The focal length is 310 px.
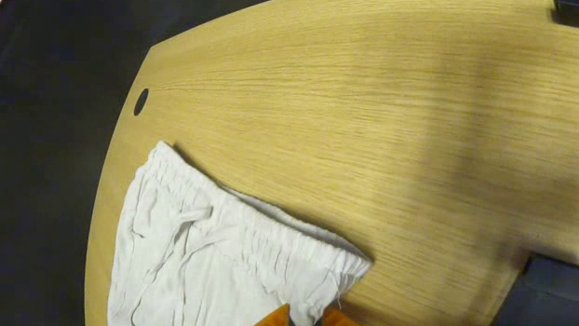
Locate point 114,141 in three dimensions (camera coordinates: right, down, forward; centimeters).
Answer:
(-36.3, -5.6, 54.1)

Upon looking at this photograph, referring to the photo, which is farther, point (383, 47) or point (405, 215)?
point (383, 47)

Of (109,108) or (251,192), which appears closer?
(251,192)

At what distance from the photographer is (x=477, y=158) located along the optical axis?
0.414ft

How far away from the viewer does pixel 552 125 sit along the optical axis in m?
0.102

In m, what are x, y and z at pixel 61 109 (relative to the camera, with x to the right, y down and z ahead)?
(-0.431, -0.122, 0.437)

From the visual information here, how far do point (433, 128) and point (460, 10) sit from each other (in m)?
0.101

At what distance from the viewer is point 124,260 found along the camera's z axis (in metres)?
0.333

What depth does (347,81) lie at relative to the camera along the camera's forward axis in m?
0.196

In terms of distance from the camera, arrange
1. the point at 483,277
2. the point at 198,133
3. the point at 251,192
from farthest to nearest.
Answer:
the point at 198,133 > the point at 251,192 > the point at 483,277

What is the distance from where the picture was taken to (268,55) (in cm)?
26.6

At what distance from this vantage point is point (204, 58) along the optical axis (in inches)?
14.24

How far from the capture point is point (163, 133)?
1.200ft

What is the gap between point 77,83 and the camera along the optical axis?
0.448m

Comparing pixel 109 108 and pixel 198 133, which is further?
pixel 109 108

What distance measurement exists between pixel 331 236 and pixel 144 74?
0.547m

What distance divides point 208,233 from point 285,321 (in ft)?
0.403

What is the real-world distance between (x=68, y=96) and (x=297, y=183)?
1.693ft

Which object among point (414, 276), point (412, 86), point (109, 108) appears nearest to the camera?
point (414, 276)

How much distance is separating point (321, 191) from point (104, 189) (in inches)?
19.65

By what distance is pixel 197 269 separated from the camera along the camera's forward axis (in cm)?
21.9

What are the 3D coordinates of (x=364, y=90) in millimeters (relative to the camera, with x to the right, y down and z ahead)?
(48, -54, 184)

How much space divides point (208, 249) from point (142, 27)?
0.558 m
